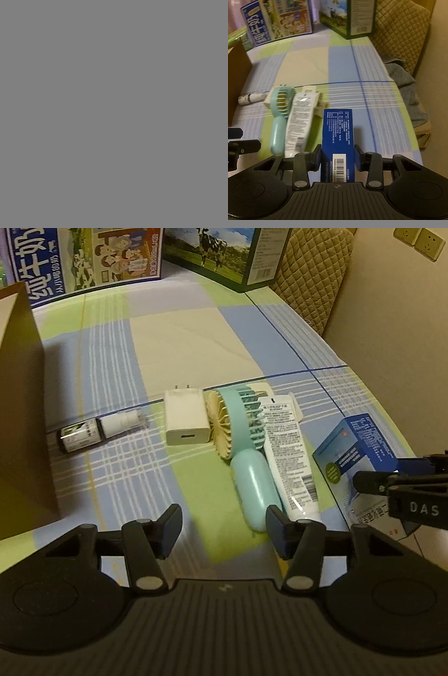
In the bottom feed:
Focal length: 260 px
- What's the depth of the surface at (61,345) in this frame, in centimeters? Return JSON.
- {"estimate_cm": 28.9}
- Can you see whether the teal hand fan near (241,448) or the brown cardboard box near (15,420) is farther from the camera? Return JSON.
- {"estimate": "teal hand fan"}
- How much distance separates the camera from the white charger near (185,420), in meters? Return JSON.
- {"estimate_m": 0.234}
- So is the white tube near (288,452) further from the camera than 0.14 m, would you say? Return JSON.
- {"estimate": true}
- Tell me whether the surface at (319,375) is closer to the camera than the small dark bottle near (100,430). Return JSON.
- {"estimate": false}
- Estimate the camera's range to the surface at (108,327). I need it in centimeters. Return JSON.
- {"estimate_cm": 32.0}
